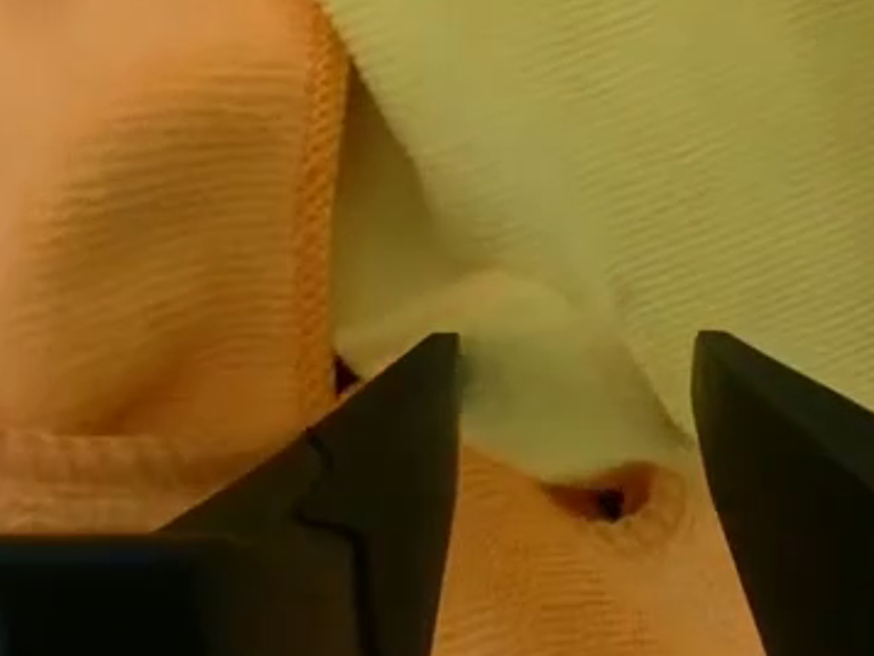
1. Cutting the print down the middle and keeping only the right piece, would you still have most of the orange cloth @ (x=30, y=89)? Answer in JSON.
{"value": "no"}
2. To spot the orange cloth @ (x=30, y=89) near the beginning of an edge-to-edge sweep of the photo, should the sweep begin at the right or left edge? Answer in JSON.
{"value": "left"}
